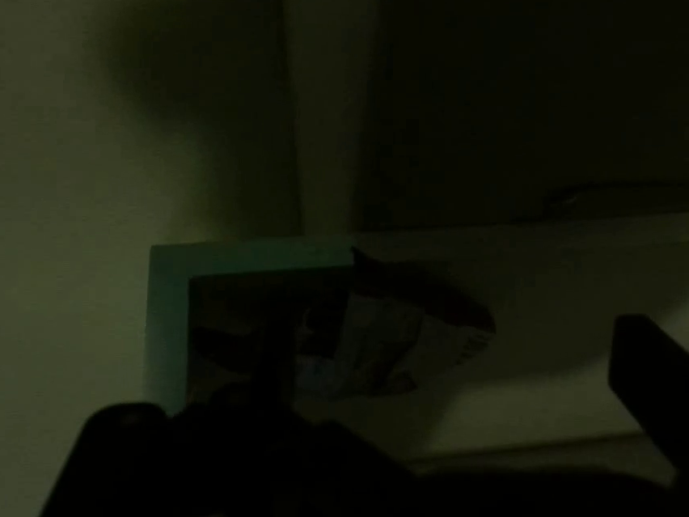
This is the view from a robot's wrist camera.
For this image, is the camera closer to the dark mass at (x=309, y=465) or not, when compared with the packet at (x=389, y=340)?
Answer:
yes
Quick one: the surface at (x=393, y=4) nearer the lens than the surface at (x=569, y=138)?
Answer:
yes
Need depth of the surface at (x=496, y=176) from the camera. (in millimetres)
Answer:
192 millimetres
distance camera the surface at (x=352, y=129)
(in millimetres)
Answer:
164 millimetres
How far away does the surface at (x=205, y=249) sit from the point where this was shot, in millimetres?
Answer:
202 millimetres
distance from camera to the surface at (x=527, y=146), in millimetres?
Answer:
179 millimetres
